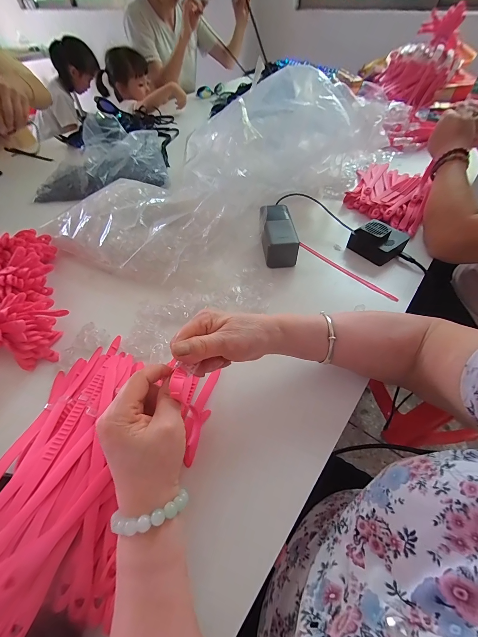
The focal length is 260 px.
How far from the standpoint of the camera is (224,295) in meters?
0.427

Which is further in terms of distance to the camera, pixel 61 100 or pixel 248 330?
pixel 61 100

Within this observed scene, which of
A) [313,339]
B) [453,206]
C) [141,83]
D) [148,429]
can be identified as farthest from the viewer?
[141,83]

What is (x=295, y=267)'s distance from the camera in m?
0.467

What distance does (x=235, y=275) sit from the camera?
1.501ft

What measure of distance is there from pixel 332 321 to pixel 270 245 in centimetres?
19.8

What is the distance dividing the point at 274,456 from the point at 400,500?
0.142 metres

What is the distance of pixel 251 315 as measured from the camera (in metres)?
0.277

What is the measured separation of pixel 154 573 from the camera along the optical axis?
0.176 metres

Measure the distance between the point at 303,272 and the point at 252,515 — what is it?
35.9 centimetres

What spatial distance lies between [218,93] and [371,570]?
173.2 cm

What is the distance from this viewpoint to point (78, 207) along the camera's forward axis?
51.4cm

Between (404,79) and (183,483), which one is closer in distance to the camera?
(183,483)

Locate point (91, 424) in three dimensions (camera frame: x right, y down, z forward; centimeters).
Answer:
(-16.2, 11.6, 28.8)

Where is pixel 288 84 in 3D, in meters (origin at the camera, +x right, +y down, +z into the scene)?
(0.102, -0.486, 0.542)

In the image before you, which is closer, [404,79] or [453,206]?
[453,206]

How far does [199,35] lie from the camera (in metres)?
1.403

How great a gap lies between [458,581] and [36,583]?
0.984 ft

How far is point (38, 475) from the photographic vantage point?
0.251 meters

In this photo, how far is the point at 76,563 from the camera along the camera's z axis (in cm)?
22.3

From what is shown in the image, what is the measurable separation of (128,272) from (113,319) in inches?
3.85

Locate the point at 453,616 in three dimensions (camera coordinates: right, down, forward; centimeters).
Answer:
(12.6, 17.4, 15.3)

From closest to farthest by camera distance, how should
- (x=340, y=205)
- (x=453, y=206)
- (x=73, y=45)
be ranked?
(x=453, y=206)
(x=340, y=205)
(x=73, y=45)
